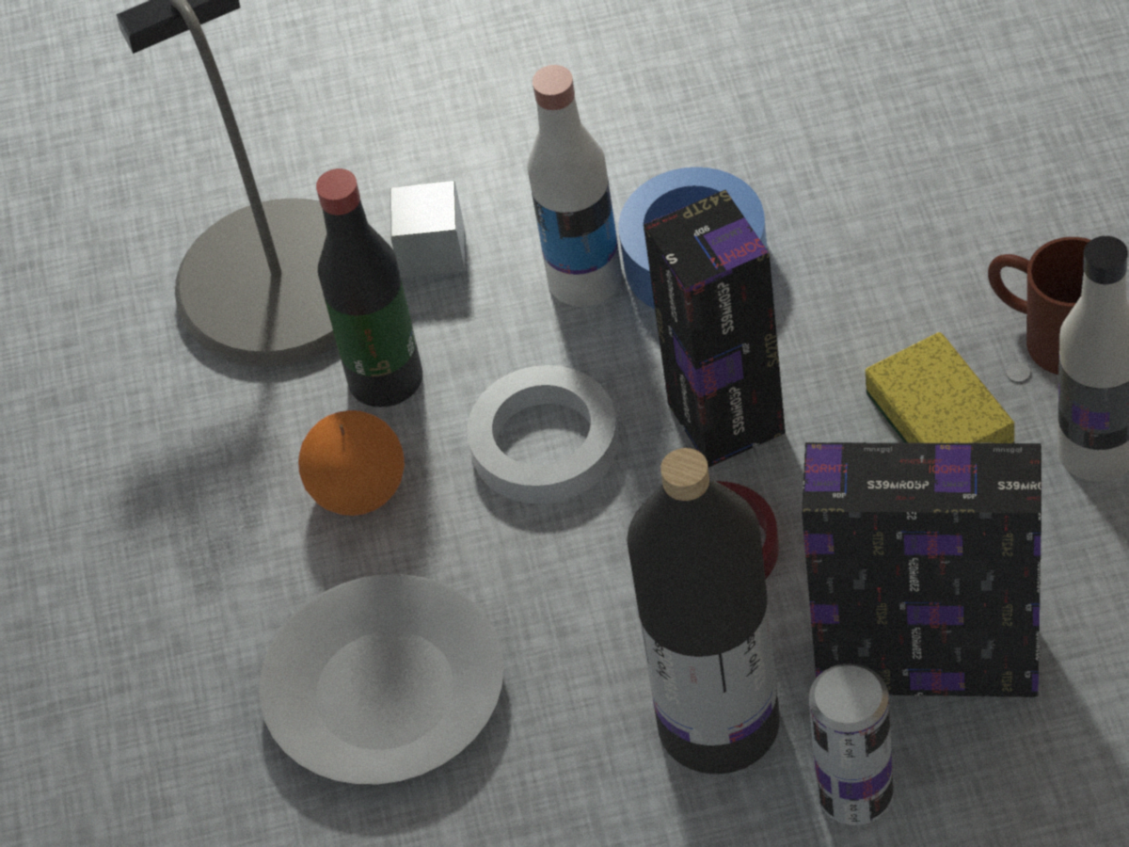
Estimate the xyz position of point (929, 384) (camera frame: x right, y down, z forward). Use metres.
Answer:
(0.275, -0.029, 2.392)

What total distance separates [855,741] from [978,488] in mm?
188

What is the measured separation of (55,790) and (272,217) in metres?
0.533

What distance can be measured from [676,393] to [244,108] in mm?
515

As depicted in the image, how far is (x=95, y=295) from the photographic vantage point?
257.5cm

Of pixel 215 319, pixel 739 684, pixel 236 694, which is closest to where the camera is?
pixel 739 684

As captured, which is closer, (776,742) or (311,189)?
(776,742)

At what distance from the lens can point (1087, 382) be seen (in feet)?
7.439

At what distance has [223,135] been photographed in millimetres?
2666

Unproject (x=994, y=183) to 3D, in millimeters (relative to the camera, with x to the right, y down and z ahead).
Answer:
(345, -193, 2543)

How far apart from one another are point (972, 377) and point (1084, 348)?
0.519 feet

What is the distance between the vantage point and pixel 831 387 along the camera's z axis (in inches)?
96.02

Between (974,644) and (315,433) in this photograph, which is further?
(315,433)

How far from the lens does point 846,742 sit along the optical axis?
2116 mm

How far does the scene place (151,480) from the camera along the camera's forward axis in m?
2.457

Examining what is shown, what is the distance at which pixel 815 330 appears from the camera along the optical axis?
8.115 feet

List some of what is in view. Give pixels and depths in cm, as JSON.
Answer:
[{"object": "cube", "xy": [427, 230], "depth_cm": 250.9}, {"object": "box", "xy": [926, 564], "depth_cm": 213.1}]

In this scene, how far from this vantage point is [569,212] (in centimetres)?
242.1
